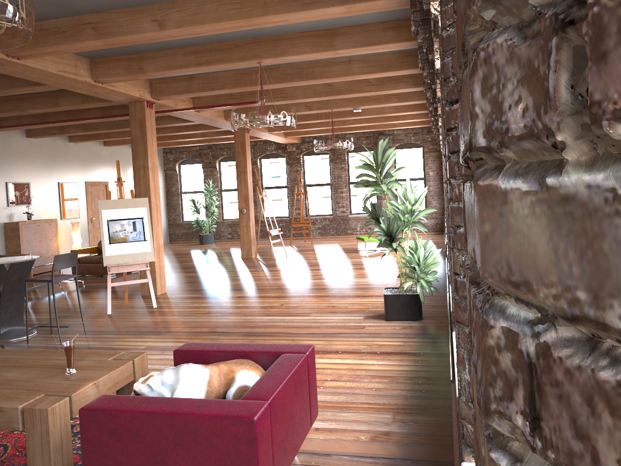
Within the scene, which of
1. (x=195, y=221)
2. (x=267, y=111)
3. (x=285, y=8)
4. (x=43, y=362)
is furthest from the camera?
(x=195, y=221)

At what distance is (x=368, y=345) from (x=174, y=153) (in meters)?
14.6

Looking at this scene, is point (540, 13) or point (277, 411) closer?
point (540, 13)

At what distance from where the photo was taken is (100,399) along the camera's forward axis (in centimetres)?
255

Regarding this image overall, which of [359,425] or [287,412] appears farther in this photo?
[359,425]

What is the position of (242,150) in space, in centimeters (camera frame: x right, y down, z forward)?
(-160, -136, 1273)

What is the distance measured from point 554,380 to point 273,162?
17692 millimetres

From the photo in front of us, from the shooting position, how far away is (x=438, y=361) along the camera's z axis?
4625mm

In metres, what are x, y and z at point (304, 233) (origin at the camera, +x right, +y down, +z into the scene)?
(-0.19, 0.76, 15.88)

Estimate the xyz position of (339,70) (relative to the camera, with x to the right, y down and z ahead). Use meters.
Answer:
(0.42, -1.96, 7.67)

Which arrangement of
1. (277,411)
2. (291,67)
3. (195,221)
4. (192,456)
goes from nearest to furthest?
(192,456) < (277,411) < (291,67) < (195,221)

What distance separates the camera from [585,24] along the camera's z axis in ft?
0.72

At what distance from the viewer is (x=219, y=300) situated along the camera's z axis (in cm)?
787

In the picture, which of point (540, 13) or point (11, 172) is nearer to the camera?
point (540, 13)

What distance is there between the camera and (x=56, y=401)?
2680 millimetres

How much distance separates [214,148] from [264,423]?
53.3 feet

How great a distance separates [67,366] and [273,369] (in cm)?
134

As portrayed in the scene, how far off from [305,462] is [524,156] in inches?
123

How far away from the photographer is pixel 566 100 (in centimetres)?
23

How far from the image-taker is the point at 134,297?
8505 mm

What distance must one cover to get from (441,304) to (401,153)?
10.5m

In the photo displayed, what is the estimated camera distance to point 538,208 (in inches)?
9.9

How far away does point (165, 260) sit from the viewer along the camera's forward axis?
13516 millimetres
